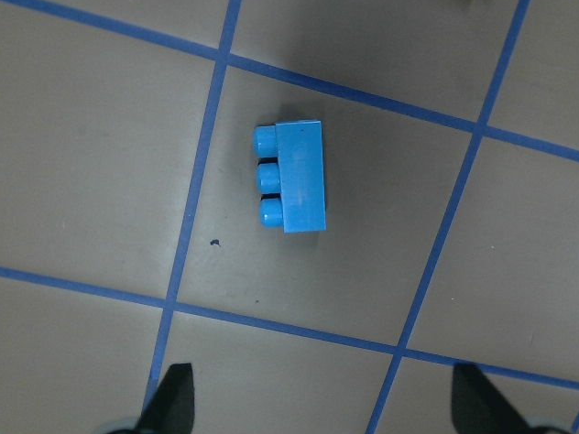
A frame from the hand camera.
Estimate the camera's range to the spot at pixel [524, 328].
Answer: About 449 millimeters
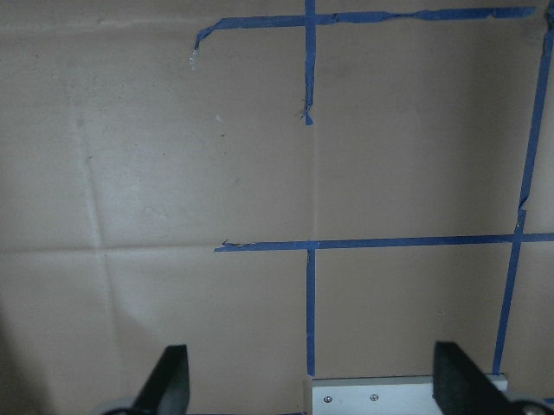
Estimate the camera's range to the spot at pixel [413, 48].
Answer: About 404 millimeters
